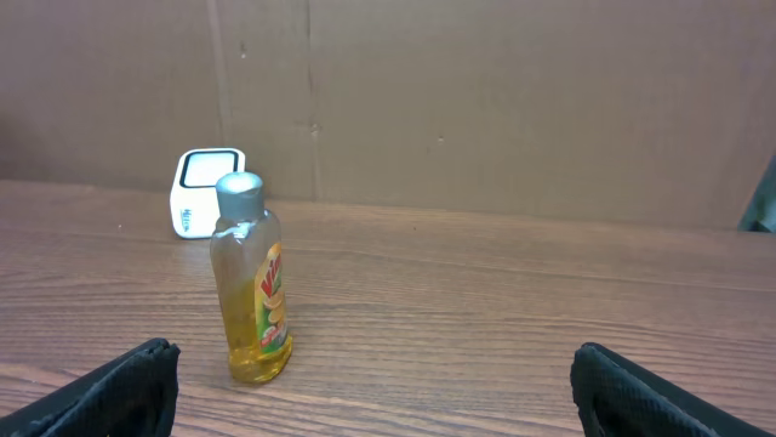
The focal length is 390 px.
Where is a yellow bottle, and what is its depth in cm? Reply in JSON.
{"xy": [246, 236], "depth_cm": 27.1}
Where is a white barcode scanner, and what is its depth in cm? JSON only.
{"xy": [206, 164], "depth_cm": 54.7}
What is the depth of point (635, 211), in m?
0.599
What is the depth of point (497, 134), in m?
0.573
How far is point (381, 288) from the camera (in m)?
0.437
